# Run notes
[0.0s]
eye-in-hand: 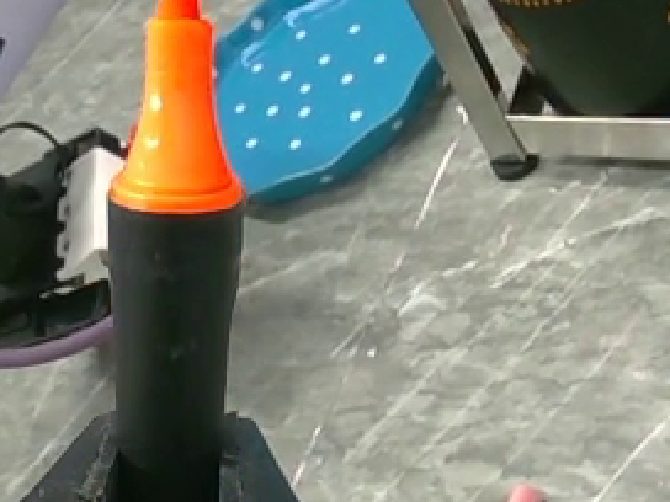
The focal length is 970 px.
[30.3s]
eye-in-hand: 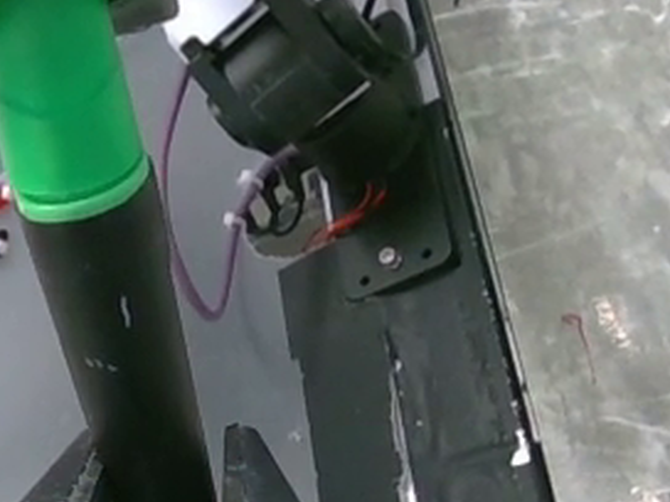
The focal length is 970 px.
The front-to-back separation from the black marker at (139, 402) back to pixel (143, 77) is 68.2cm.
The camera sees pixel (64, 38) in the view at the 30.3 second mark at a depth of 9.2cm.
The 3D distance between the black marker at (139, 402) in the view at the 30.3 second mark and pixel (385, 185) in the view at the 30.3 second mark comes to 47.9cm.
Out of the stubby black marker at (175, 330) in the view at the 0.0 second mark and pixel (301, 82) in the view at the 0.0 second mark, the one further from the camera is pixel (301, 82) in the view at the 0.0 second mark.
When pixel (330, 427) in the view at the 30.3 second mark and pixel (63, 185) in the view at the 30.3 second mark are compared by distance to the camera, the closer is pixel (63, 185) in the view at the 30.3 second mark.
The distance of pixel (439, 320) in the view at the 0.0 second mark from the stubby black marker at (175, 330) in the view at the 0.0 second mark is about 37.8cm.
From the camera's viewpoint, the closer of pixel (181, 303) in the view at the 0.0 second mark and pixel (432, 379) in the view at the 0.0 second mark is pixel (181, 303) in the view at the 0.0 second mark.
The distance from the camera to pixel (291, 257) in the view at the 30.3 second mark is 61.3cm.
